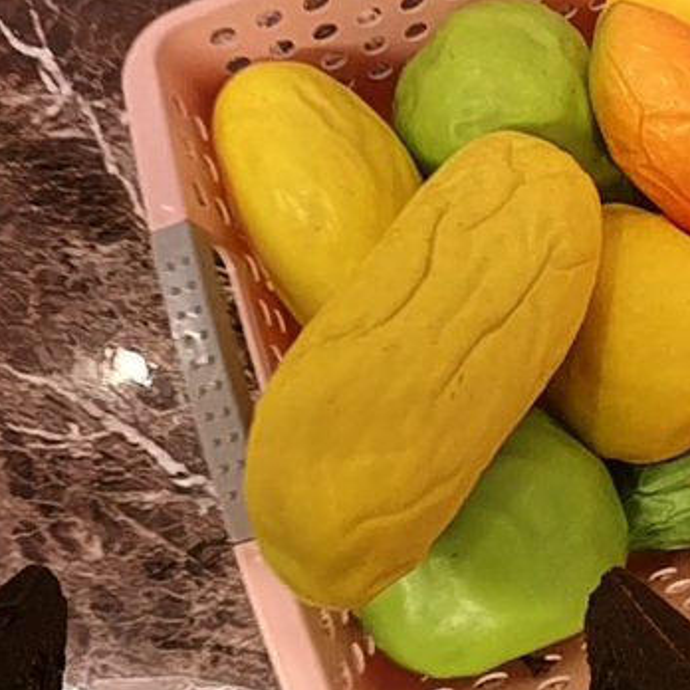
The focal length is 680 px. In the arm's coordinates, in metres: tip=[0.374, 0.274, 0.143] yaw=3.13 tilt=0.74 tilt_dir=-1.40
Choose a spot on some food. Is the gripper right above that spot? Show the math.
Food: at (504, 583)
Where the gripper would land: (347, 585)
Offset right in the picture ≈ 0.031 m
Offset up in the picture ≈ -0.006 m
Picture right, in the arm's axes = (cos(yaw), sin(yaw)) = (cos(3.13), sin(3.13)) = (-1.000, 0.012)
Picture up, in the arm's axes = (-sin(yaw), cos(yaw)) = (-0.012, -1.000)
Move = offset right * picture right + offset up * picture up = 0.031 * (-1.000, 0.012) + (-0.006) * (-0.012, -1.000) = (-0.031, 0.006) m
Goal = tip + move = (0.374, 0.274) + (-0.031, 0.006) = (0.343, 0.280) m
Distance to move = sqrt((-0.031)^2 + 0.006^2) = 0.032 m
Lined up (within 0.02 m)? 0.032 >= 0.02, so no
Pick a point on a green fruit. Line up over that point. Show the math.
Green fruit: at (504, 64)
Where the gripper would land: (347, 585)
Offset right in the picture ≈ 0.040 m
Offset up in the picture ≈ 0.125 m
Picture right, in the arm's axes = (cos(yaw), sin(yaw)) = (cos(3.13), sin(3.13)) = (-1.000, 0.012)
Picture up, in the arm's axes = (-sin(yaw), cos(yaw)) = (-0.012, -1.000)
Move = offset right * picture right + offset up * picture up = 0.040 * (-1.000, 0.012) + 0.125 * (-0.012, -1.000) = (-0.042, -0.125) m
Goal = tip + move = (0.374, 0.274) + (-0.042, -0.125) = (0.332, 0.149) m
Distance to move = sqrt((-0.042)^2 + (-0.125)^2) = 0.132 m
Lined up before the move (within 0.02 m)? 0.132 >= 0.02, so no
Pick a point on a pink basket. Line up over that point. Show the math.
Pink basket: at (353, 8)
Where the gripper would land: (347, 585)
Offset right in the picture ≈ -0.003 m
Offset up in the picture ≈ 0.156 m
Picture right, in the arm's axes = (cos(yaw), sin(yaw)) = (cos(3.13), sin(3.13)) = (-1.000, 0.012)
Picture up, in the arm's axes = (-sin(yaw), cos(yaw)) = (-0.012, -1.000)
Move = offset right * picture right + offset up * picture up = -0.003 * (-1.000, 0.012) + 0.156 * (-0.012, -1.000) = (0.001, -0.156) m
Goal = tip + move = (0.374, 0.274) + (0.001, -0.156) = (0.375, 0.118) m
Distance to move = sqrt(0.001^2 + (-0.156)^2) = 0.156 m
Lined up before the move (within 0.02 m)? 0.156 >= 0.02, so no
